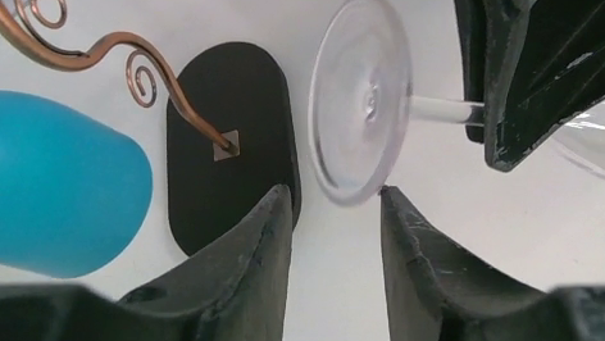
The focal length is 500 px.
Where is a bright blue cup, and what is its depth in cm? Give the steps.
Pixel: (37, 189)
Opposite edges: (10, 264), (51, 101)
Apparent size = √((51 − 10)² + (264 − 101)²) = 168 px
True size ≈ 7.5 cm
Depth = focal length × true size / apparent size = 500 × 7.5 / 168 = 22.3 cm
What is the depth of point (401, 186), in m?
0.41
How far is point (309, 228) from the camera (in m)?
0.42
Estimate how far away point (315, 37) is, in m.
0.49
